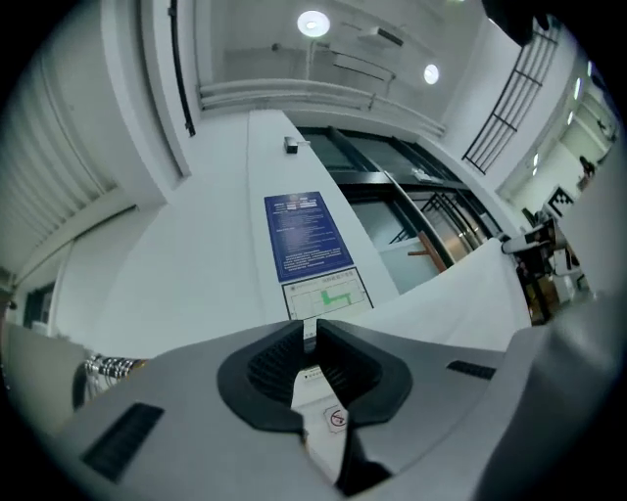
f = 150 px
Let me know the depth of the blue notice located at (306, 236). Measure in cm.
62.7 centimetres
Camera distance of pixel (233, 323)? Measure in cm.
42.8 centimetres
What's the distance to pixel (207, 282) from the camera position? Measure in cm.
48.7 centimetres
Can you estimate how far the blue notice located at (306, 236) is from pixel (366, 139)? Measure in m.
3.493 metres
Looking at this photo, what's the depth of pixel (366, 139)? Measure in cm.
280.4 centimetres
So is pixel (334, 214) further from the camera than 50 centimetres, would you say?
yes
